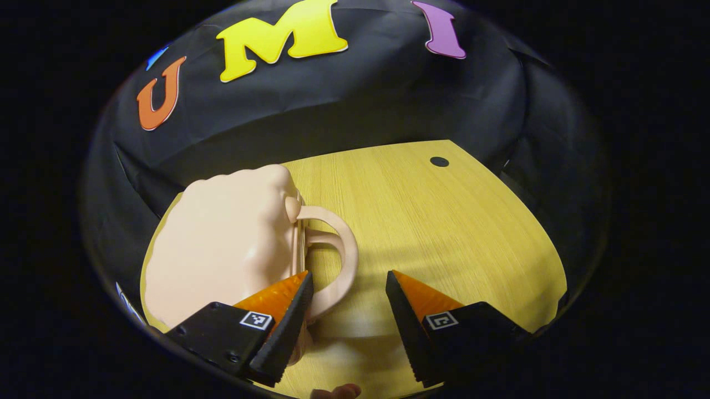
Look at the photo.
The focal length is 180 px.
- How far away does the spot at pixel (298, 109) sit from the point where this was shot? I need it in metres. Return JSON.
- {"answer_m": 0.35}
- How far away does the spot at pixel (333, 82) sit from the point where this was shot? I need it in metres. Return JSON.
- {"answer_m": 0.32}
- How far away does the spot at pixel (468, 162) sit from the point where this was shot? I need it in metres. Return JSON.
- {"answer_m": 0.39}
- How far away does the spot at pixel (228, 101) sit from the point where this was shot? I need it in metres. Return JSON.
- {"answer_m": 0.28}
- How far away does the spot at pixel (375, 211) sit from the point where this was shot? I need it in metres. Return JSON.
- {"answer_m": 0.30}
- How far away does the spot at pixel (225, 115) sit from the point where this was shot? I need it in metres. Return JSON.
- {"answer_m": 0.31}
